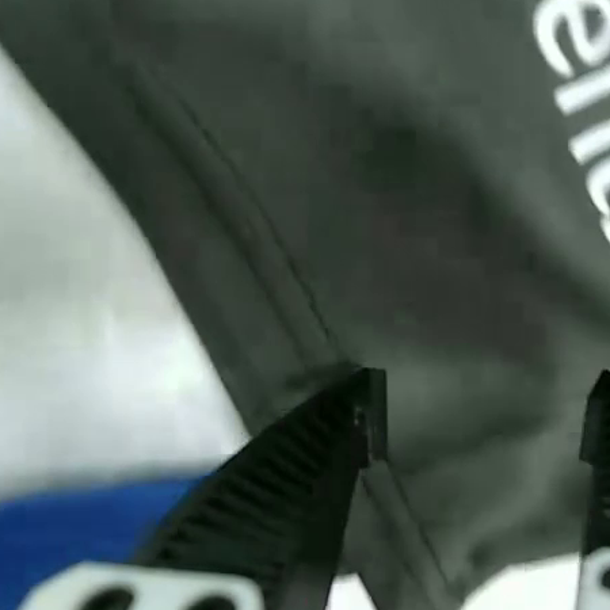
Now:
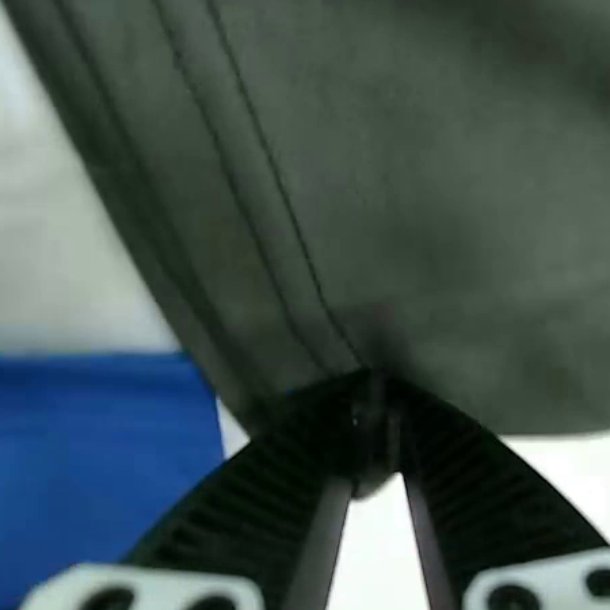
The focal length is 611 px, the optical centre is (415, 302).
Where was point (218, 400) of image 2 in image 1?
hidden
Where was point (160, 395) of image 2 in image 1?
hidden
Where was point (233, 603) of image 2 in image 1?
on the gripper
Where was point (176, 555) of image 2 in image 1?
on the gripper
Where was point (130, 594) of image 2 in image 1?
on the gripper
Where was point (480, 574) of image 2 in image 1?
on the gripper
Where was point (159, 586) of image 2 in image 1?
on the gripper
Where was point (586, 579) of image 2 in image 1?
on the gripper
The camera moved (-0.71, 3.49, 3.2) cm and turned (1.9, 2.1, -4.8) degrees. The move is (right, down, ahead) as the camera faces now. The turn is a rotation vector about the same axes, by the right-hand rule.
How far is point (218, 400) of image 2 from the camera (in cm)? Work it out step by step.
Same point in image 1: hidden, so can't triangulate
Depth by eye ~ 12.7 cm
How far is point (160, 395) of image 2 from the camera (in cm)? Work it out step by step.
Same point in image 1: hidden, so can't triangulate
Depth by eye ~ 12.5 cm
